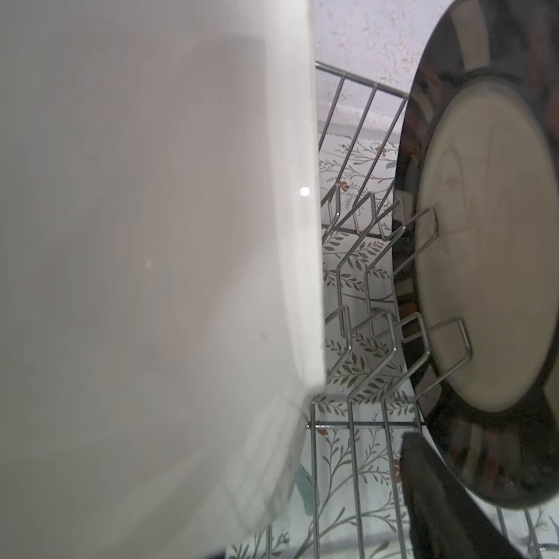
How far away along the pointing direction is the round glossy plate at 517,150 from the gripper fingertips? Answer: 67mm
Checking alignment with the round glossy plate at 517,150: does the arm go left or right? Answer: right
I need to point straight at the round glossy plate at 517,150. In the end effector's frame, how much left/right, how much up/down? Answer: right 79mm and up 73mm
